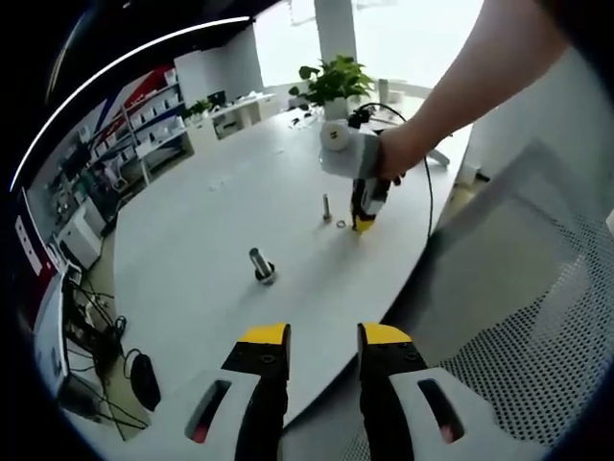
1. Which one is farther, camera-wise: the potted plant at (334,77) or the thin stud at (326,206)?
The potted plant is the more distant one.
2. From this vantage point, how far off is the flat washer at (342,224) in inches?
The flat washer at (342,224) sits about 15.3 inches away.
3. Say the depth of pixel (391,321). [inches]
About 10.1 inches from the camera.
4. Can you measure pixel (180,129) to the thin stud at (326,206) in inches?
Just about 125.8 inches.
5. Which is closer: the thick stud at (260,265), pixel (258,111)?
Pretty sure it's the thick stud at (260,265).
